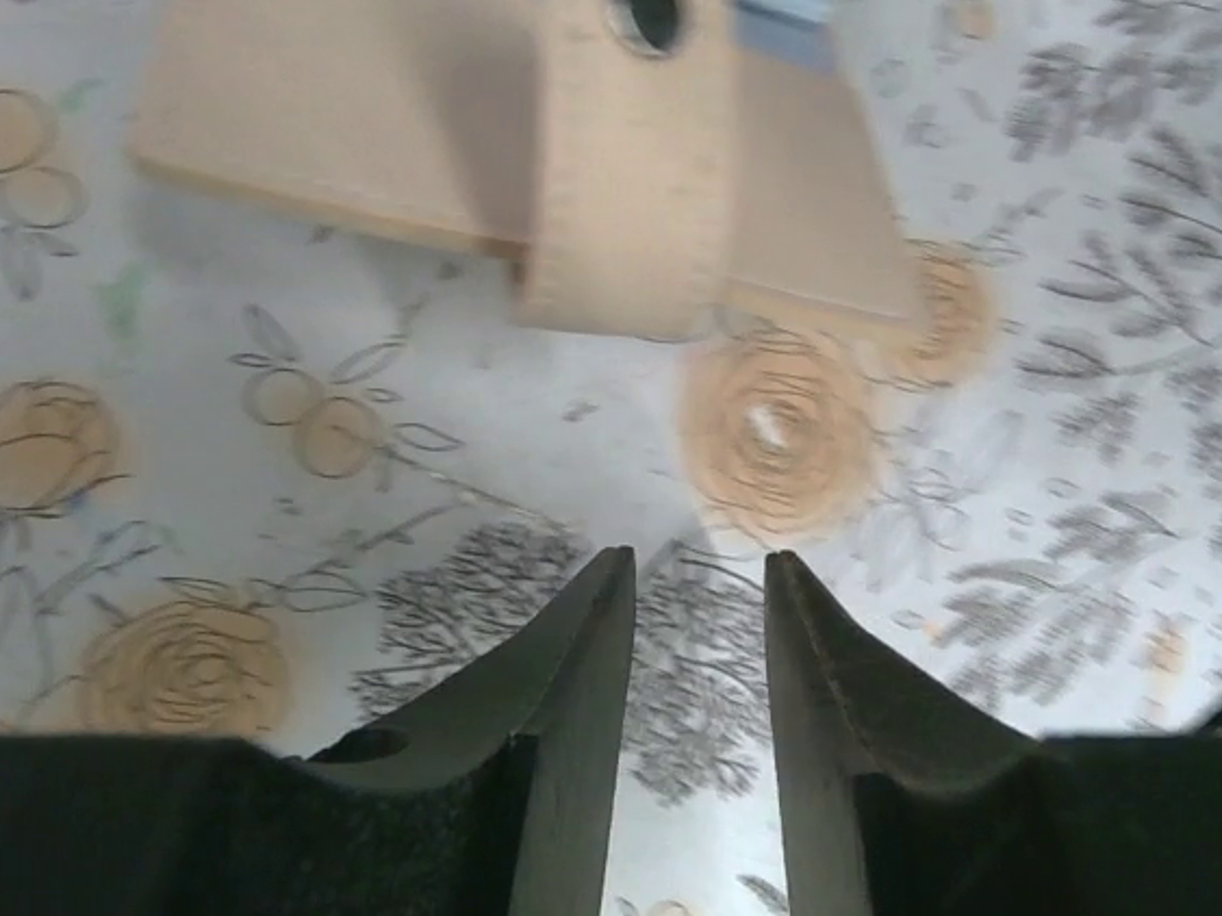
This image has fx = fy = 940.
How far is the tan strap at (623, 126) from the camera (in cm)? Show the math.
Physical span ≈ 2.1 cm
Edge pixels: (539, 120), (736, 135)
Span in the image = √((736 − 539)² + (135 − 120)²) = 198 px
Depth = focal length × physical span ÷ span in the image = 940 × 2.1 ÷ 198 = 10.0 cm
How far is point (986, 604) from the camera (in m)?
0.19
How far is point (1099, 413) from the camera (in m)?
0.21
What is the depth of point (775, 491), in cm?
17.5
